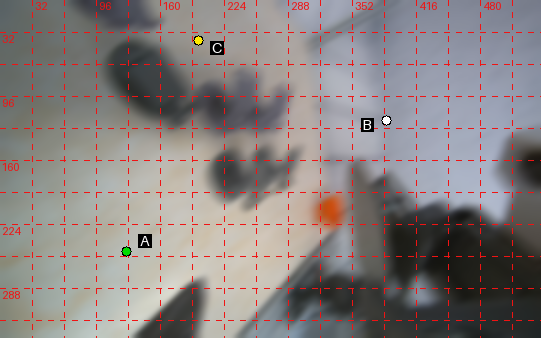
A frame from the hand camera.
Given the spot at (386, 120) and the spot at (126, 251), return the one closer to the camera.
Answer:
Looks like the spot at (126, 251).
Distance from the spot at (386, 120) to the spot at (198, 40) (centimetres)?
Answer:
Around 63.1 cm, point to point.
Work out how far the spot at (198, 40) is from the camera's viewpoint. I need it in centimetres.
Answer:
Maybe 30.4 cm.
